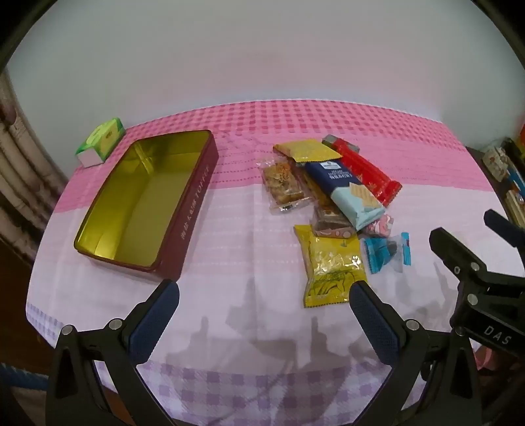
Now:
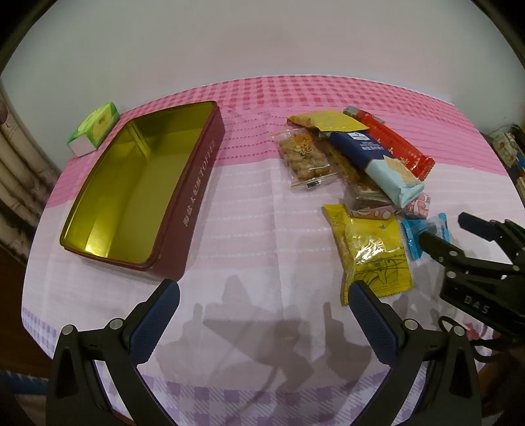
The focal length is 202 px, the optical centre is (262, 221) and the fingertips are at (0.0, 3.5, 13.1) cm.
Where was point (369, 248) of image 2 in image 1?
[329, 262]
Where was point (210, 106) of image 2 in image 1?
[206, 135]
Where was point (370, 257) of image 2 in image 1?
[329, 269]
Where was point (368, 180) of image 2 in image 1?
[333, 205]
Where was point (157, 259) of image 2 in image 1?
[159, 264]
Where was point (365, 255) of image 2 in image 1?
[324, 267]
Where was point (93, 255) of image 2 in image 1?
[102, 257]
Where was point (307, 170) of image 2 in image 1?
[283, 196]
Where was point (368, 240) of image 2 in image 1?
[328, 255]
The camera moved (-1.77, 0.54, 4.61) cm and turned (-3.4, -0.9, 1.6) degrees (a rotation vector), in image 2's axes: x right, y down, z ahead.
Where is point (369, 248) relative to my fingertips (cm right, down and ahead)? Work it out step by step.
In image 1: (329, 262)
Lens distortion: too large to triangulate
Depth ≈ 15.4 cm
Right of the camera ≈ 9.1 cm
Down from the camera ≈ 2.3 cm
From the fingertips = (right, down, depth) - fingertips = (9.1, 2.3, 15.4) - (0.0, 3.5, 13.1) = (9.1, -1.2, 2.3) cm
Between the fingers? no
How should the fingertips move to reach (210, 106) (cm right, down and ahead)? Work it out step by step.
In image 1: (206, 135)
Lens distortion: too large to triangulate
Depth ≈ 24.5 cm
Right of the camera ≈ -7.3 cm
Down from the camera ≈ -16.2 cm
From the fingertips = (right, down, depth) - fingertips = (-7.3, -16.2, 24.5) - (0.0, 3.5, 13.1) = (-7.3, -19.7, 11.4) cm
Between the fingers? no
